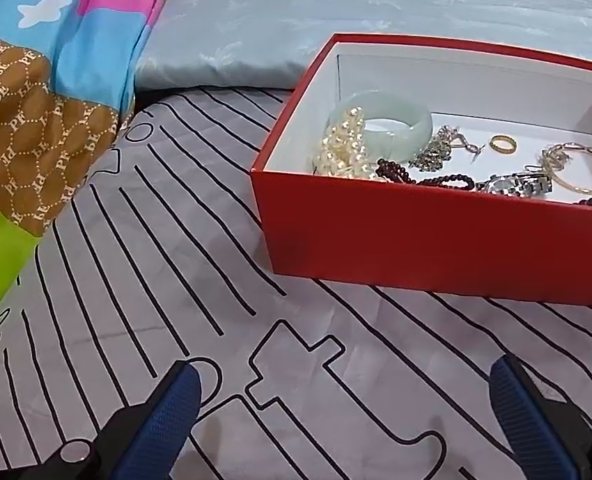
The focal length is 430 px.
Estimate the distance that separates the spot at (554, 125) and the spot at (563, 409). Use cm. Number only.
29.4

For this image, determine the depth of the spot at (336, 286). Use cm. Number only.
21.2

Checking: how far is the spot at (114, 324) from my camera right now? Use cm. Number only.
20.7

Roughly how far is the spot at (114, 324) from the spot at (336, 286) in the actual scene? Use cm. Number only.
11.7

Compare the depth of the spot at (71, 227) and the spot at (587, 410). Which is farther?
spot at (71, 227)

